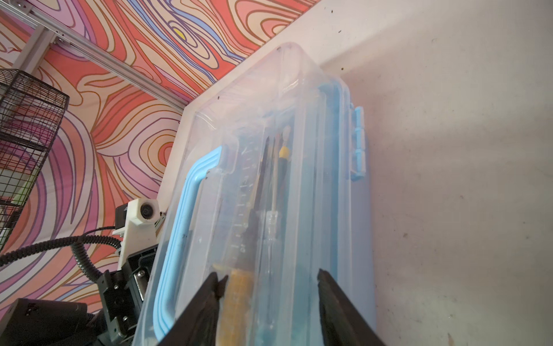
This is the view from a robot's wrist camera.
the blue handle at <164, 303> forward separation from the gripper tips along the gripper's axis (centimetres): 2.5
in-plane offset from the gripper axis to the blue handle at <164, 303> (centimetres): left 7.2, down 5.6
